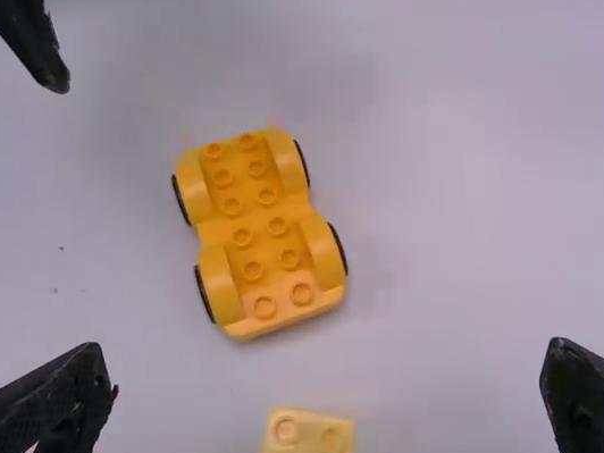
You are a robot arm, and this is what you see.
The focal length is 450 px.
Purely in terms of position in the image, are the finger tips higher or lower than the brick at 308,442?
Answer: higher
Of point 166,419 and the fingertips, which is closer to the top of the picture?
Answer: the fingertips
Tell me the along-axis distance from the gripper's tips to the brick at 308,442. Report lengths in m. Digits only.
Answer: 0.033
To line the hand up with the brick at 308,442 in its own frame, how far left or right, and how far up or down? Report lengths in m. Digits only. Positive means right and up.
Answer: (-0.006, -0.071)
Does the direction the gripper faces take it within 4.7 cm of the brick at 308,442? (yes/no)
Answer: no
